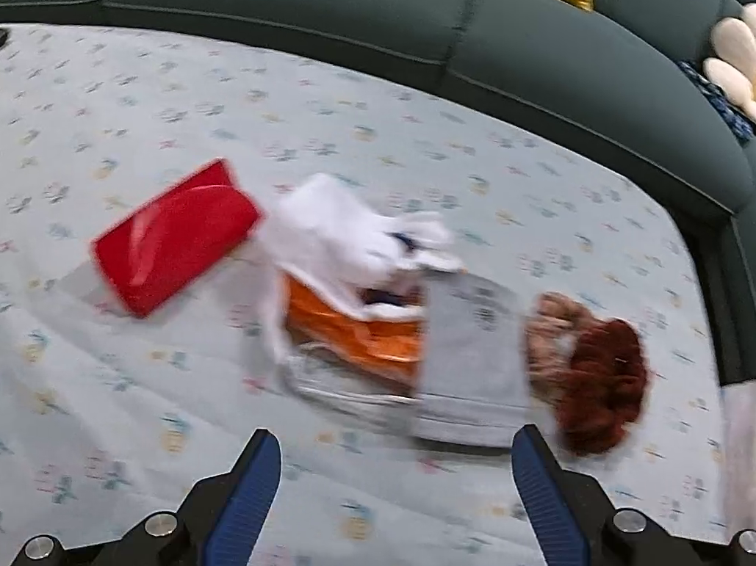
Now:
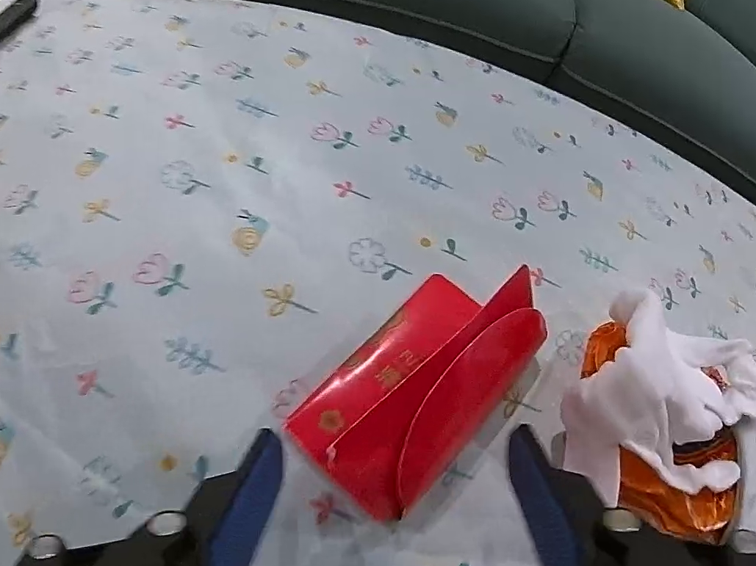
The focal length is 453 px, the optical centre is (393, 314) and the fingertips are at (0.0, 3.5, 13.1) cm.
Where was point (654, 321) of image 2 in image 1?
[317, 191]
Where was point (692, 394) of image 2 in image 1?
[358, 243]
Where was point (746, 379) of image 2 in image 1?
[430, 239]
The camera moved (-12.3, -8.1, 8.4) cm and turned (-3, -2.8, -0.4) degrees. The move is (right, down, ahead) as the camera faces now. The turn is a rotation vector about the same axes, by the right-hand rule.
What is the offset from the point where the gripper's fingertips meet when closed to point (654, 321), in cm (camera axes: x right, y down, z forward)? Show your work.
Match in image 1: (317, 191)
Lens distortion: too large to triangulate
Depth ≈ 14.6 cm
Right of the camera ≈ 9.5 cm
Down from the camera ≈ 0.3 cm
From the fingertips = (right, down, depth) − fingertips = (9.5, 0.3, 14.6) − (0.0, 3.5, 13.1) = (9.5, -3.2, 1.5) cm
Would closing now pinch that exact spot? no
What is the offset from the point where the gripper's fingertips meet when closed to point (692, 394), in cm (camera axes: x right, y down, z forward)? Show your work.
Match in image 1: (358, 243)
Lens distortion: too large to triangulate
Depth ≈ 14.4 cm
Right of the camera ≈ 11.4 cm
Down from the camera ≈ 3.1 cm
From the fingertips = (right, down, depth) − fingertips = (11.4, 3.1, 14.4) − (0.0, 3.5, 13.1) = (11.4, -0.4, 1.3) cm
Would closing now pinch that exact spot? no
